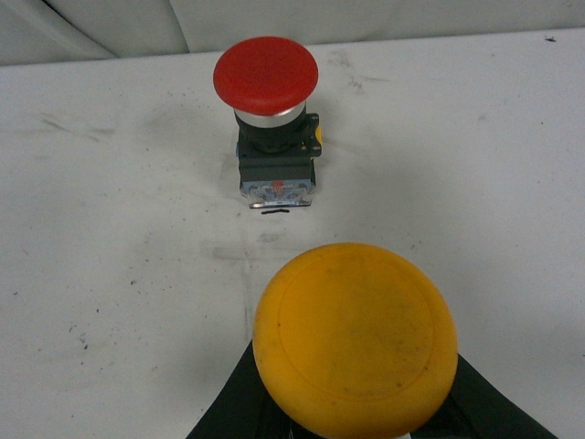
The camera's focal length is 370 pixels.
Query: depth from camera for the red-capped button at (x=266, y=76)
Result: 128 millimeters
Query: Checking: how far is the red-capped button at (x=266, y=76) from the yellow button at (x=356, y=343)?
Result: 100 millimeters
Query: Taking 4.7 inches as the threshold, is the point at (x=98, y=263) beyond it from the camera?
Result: yes
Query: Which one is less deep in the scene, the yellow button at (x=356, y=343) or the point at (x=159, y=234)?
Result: the yellow button at (x=356, y=343)
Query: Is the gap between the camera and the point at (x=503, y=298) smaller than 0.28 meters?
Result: yes
